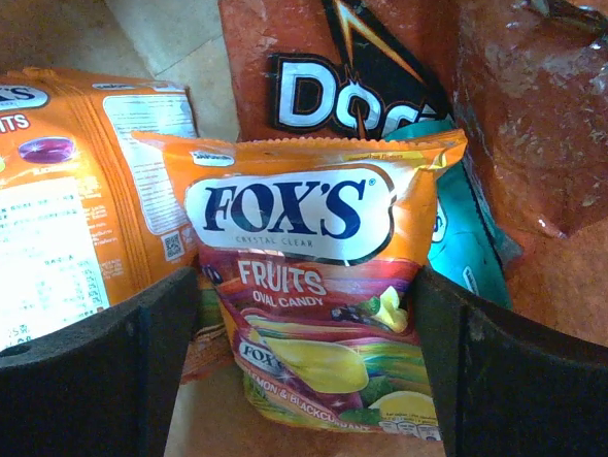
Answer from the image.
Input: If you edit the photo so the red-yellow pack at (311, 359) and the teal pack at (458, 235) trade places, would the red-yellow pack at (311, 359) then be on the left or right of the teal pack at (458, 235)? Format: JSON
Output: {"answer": "right"}
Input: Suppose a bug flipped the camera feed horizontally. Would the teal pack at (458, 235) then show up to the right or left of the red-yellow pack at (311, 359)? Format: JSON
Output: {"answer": "left"}
